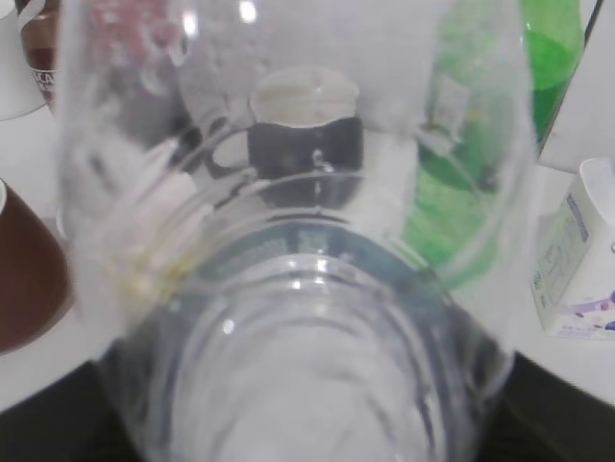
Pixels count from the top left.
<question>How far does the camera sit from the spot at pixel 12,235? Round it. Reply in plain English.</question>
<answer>The spot at pixel 12,235 is at a depth of 26cm.</answer>
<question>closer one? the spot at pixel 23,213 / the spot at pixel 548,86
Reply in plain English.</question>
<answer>Looking at the spot at pixel 23,213 and the spot at pixel 548,86, the camera sits closer to the spot at pixel 548,86.</answer>
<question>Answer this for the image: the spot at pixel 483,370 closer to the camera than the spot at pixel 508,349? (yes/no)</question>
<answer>Yes</answer>
